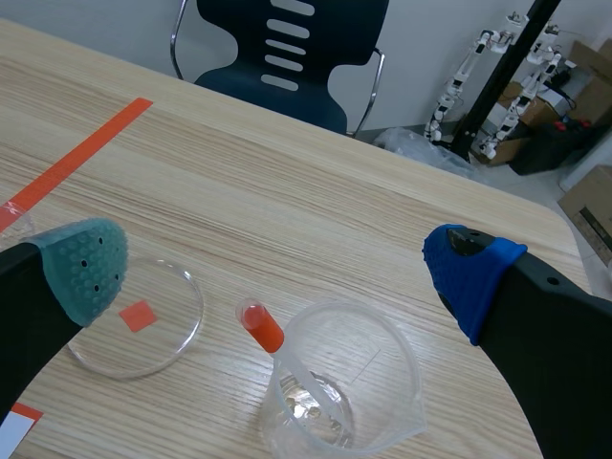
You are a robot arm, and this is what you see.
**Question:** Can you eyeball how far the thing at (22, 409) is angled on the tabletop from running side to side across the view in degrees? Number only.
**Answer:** 19

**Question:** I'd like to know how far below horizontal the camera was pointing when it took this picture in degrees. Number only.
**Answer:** 49

